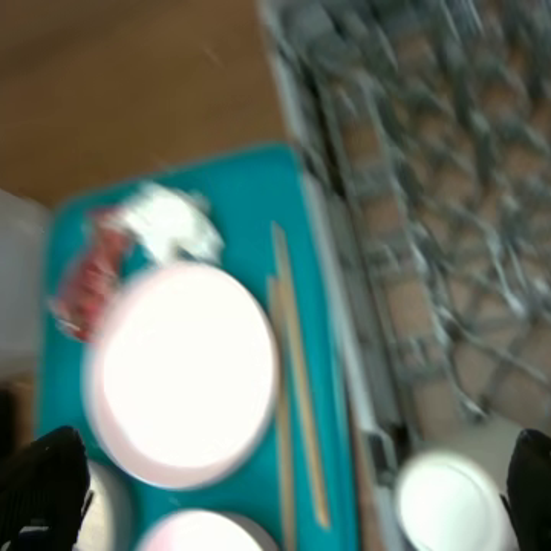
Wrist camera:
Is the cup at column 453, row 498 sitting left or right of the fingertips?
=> right
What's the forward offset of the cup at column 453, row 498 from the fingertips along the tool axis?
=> 4.1 in
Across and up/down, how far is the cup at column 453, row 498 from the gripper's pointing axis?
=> 3.1 in to the right, 5.2 in down
